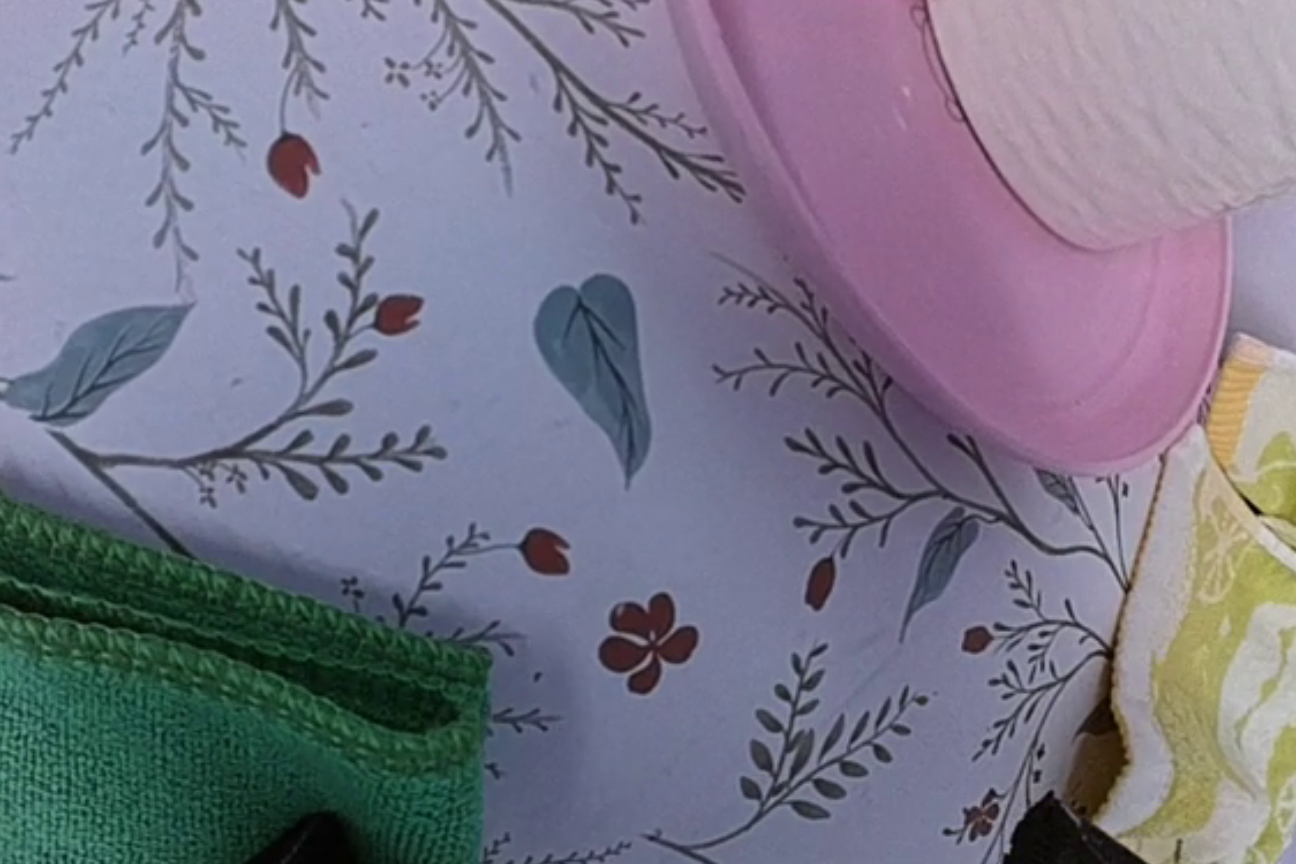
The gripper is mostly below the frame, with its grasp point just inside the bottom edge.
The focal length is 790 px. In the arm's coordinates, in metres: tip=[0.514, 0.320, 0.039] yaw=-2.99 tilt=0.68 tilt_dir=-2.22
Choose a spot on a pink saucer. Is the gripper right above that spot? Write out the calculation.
Pink saucer: at (1061, 351)
Spot straight below the gripper: (586, 785)
Error right in the picture ≈ 0.120 m
Error up in the picture ≈ 0.077 m
Picture right, in the arm's axes = (cos(yaw), sin(yaw)) = (cos(-2.99), sin(-2.99)) = (-0.989, -0.151)
Picture up, in the arm's axes = (-sin(yaw), cos(yaw)) = (0.151, -0.989)
Move = error right × picture right + error up × picture up = 0.120 × (-0.989, -0.151) + 0.077 × (0.151, -0.989) = (-0.107, -0.094) m
Target = tip + move = (0.514, 0.320) + (-0.107, -0.094) = (0.407, 0.226) m
Length of the move = √((-0.107)² + (-0.094)²) = 0.142 m
Lined up (within 0.02 m)? 0.142 ≥ 0.02, so no
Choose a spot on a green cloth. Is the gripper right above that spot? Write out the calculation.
Green cloth: at (144, 708)
Spot straight below the gripper: (586, 785)
Error right in the picture ≈ -0.065 m
Error up in the picture ≈ 0.023 m
Picture right, in the arm's axes = (cos(yaw), sin(yaw)) = (cos(-2.99), sin(-2.99)) = (-0.989, -0.151)
Picture up, in the arm's axes = (-sin(yaw), cos(yaw)) = (0.151, -0.989)
Move = error right × picture right + error up × picture up = -0.065 × (-0.989, -0.151) + 0.023 × (0.151, -0.989) = (0.068, -0.013) m
Target = tip + move = (0.514, 0.320) + (0.068, -0.013) = (0.582, 0.307) m
Length of the move = √(0.068² + (-0.013)²) = 0.069 m
Lined up (within 0.02 m)? 0.069 ≥ 0.02, so no
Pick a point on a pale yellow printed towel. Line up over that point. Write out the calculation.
Pale yellow printed towel: at (1260, 625)
Spot straight below the gripper: (586, 785)
Error right in the picture ≈ 0.269 m
Error up in the picture ≈ -0.016 m (measured in the arm's xy plane; from this camera angle, the point appears above the landing spot)
Picture right, in the arm's axes = (cos(yaw), sin(yaw)) = (cos(-2.99), sin(-2.99)) = (-0.989, -0.151)
Picture up, in the arm's axes = (-sin(yaw), cos(yaw)) = (0.151, -0.989)
Move = error right × picture right + error up × picture up = 0.269 × (-0.989, -0.151) + (-0.016) × (0.151, -0.989) = (-0.268, -0.025) m
Target = tip + move = (0.514, 0.320) + (-0.268, -0.025) = (0.246, 0.295) m
Length of the move = √((-0.268)² + (-0.025)²) = 0.269 m
Already lined up (within 0.02 m)? 0.269 ≥ 0.02, so no
